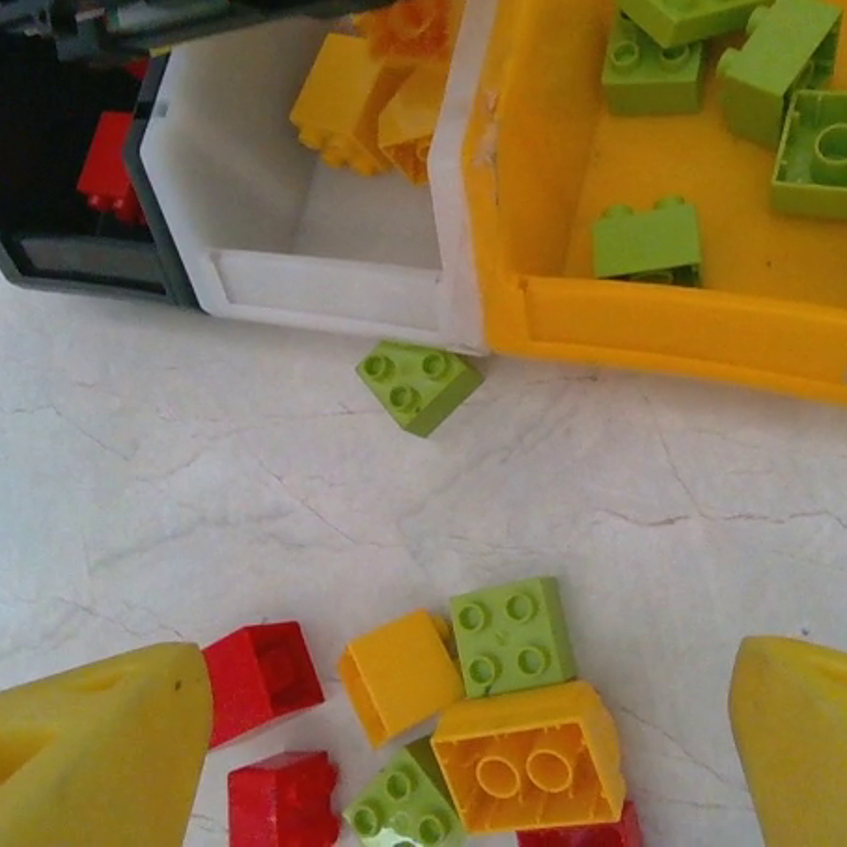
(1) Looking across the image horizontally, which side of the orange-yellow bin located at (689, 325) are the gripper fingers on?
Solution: Left
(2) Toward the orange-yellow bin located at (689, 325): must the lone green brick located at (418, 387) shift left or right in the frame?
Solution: Right
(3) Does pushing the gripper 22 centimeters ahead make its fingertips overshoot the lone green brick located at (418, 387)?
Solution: Yes
